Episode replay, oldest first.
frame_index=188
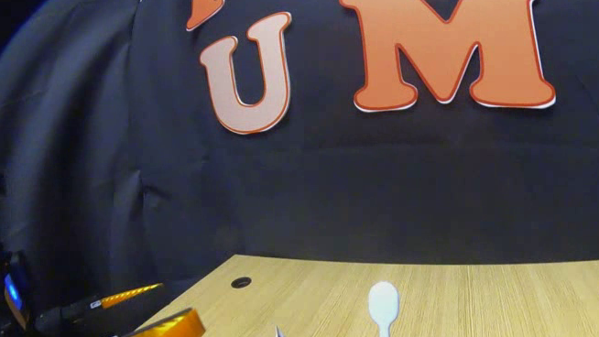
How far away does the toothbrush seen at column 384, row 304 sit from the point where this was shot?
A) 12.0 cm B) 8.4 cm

A

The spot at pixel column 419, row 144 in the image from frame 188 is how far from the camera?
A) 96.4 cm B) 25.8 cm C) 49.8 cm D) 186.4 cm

C

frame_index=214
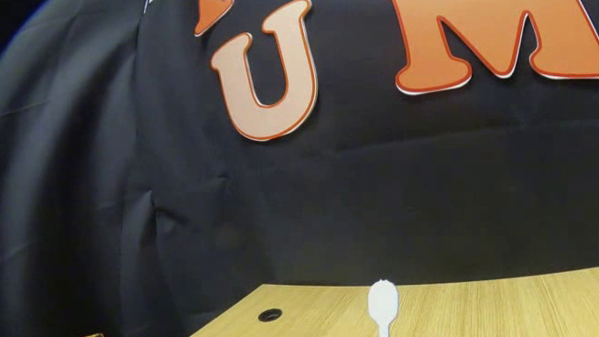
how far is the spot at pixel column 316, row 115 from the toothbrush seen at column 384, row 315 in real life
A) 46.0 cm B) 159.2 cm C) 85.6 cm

A

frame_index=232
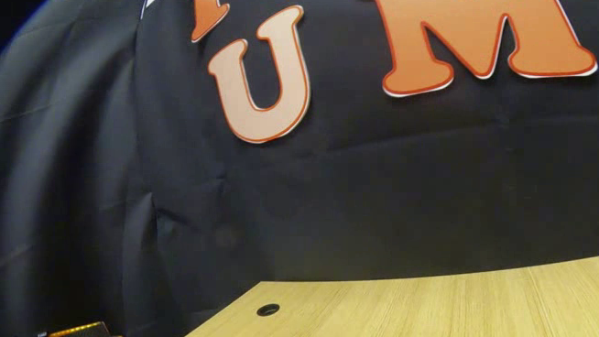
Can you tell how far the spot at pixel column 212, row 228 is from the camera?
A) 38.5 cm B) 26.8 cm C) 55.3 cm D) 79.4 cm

D

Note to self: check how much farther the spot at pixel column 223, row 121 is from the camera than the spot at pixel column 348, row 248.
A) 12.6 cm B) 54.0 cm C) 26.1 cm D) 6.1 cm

A

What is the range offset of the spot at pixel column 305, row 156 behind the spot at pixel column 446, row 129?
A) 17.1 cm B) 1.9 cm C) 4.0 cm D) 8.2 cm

A

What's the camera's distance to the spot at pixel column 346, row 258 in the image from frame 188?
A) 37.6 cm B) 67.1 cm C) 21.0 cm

B

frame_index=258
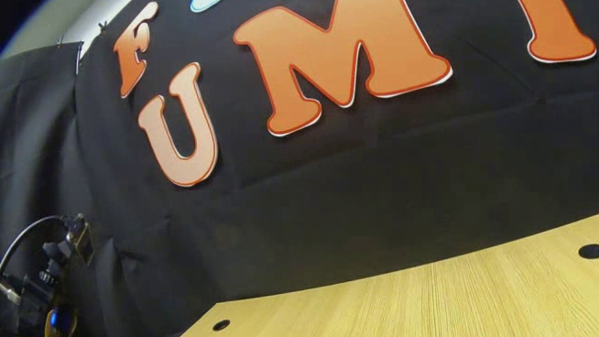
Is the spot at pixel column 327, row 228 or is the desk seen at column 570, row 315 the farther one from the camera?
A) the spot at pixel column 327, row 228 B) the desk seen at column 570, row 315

A

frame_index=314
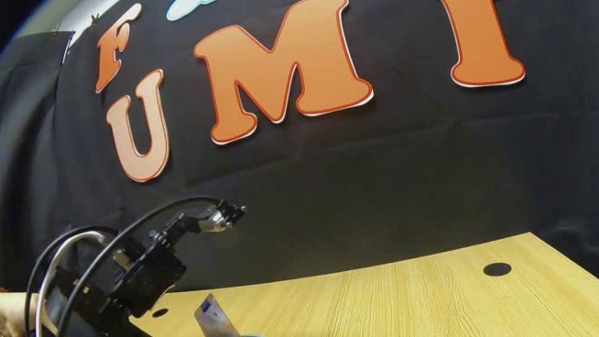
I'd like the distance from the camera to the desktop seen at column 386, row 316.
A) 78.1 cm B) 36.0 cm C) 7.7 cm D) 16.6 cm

B

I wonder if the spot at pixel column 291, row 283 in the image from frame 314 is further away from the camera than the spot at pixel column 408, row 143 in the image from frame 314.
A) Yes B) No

A

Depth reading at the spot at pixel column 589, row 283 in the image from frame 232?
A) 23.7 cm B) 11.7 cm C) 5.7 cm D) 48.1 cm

A

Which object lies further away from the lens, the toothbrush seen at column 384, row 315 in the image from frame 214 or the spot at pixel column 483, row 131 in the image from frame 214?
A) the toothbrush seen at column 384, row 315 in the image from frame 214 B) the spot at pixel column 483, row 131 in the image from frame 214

B

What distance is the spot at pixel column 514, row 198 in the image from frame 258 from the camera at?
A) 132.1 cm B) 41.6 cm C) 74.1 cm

B

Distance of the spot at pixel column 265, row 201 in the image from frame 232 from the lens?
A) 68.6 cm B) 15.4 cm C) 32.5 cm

A

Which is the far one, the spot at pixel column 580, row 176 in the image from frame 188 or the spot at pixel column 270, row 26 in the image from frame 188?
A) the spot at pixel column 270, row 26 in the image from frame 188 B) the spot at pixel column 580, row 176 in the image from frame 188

A

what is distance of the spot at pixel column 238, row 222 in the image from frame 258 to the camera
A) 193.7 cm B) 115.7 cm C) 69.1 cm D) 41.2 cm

C

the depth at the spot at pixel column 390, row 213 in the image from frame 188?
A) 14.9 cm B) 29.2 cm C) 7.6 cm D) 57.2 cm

D

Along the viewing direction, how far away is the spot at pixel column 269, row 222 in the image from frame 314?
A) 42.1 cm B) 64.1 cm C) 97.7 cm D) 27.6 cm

B

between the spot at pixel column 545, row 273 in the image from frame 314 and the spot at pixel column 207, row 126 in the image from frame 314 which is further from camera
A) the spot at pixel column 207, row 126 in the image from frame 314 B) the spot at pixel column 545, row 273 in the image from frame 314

A

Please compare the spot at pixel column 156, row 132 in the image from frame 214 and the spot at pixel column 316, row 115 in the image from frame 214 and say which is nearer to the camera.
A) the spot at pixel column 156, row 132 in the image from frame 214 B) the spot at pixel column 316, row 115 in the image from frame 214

B

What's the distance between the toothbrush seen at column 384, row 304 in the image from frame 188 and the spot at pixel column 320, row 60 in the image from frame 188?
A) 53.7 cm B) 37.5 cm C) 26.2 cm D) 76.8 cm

A

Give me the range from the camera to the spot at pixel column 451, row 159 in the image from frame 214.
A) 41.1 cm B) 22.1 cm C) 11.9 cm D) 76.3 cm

A

